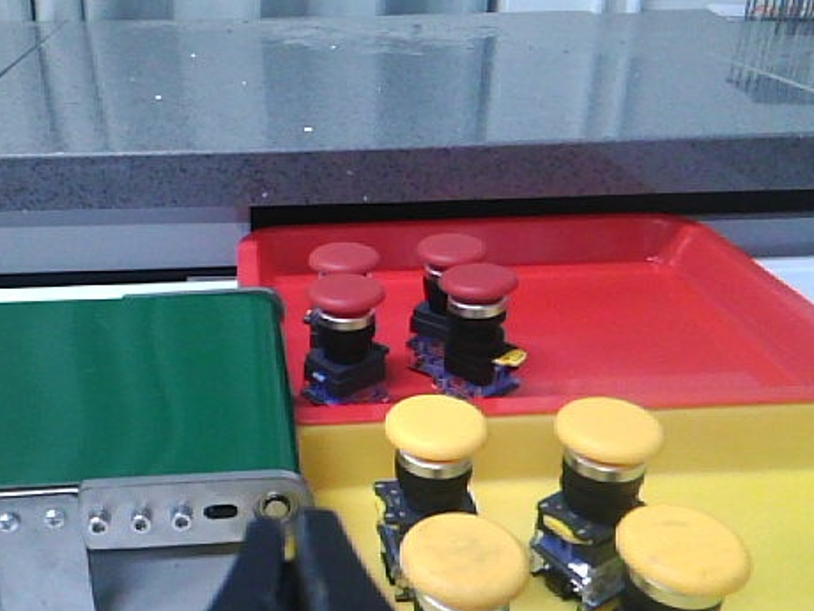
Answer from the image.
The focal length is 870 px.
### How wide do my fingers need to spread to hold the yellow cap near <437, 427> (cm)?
3.6

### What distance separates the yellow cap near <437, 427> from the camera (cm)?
31.6

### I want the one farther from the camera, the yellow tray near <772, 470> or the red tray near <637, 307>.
red tray

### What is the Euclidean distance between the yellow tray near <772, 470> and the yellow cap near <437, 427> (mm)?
201

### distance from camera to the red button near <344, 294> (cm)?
41.5

